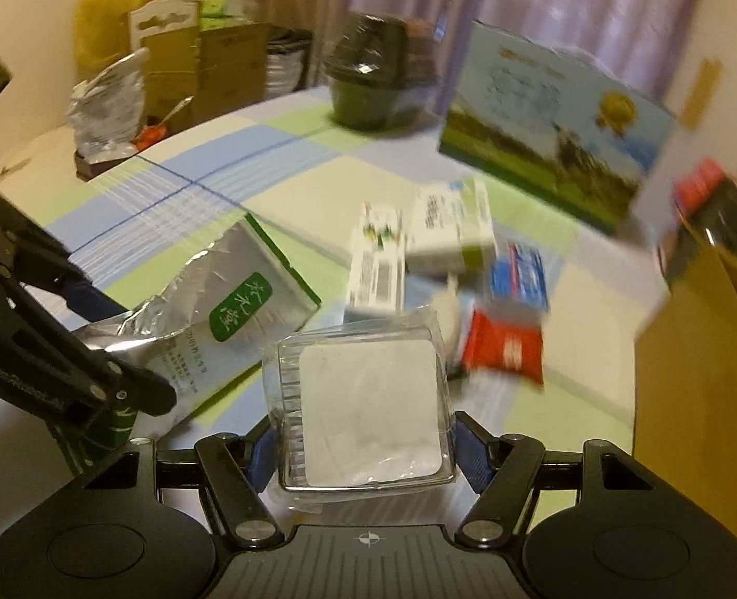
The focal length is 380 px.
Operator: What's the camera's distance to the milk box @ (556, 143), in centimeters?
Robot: Approximately 40.8 centimetres
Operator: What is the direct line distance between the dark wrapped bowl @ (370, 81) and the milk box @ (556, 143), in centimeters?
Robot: Approximately 24.4 centimetres
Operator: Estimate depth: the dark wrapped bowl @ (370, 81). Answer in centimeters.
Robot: Approximately 44.3 centimetres
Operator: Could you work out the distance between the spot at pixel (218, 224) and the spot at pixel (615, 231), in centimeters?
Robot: Approximately 45.9 centimetres
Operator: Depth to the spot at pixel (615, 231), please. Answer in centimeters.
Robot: Approximately 42.4 centimetres
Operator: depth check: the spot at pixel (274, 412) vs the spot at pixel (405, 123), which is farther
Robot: The spot at pixel (405, 123)
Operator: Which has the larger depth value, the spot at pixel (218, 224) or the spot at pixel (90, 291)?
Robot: The spot at pixel (218, 224)
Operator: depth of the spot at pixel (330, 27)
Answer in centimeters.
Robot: Approximately 127.5 centimetres
